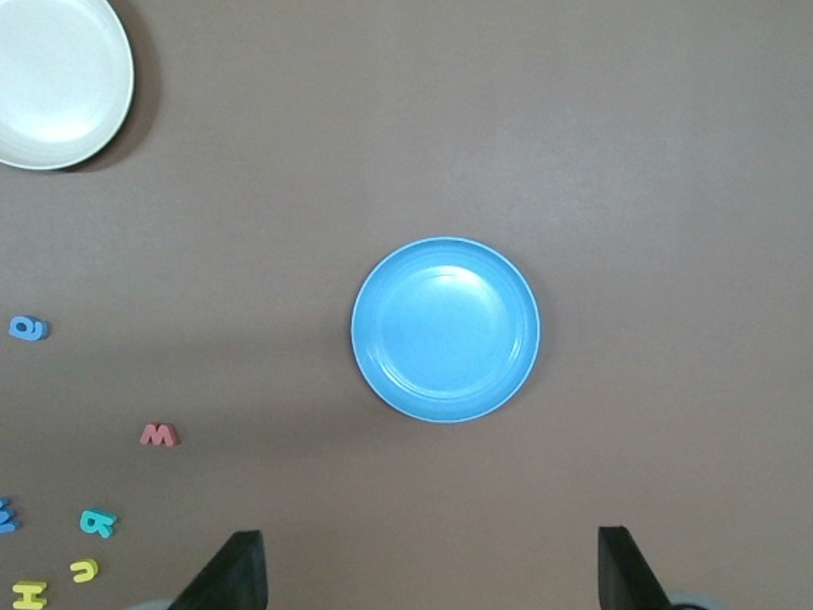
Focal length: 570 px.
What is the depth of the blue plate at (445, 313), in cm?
60.0
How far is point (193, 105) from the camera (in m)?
0.58
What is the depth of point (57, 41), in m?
0.56
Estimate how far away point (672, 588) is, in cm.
66.7
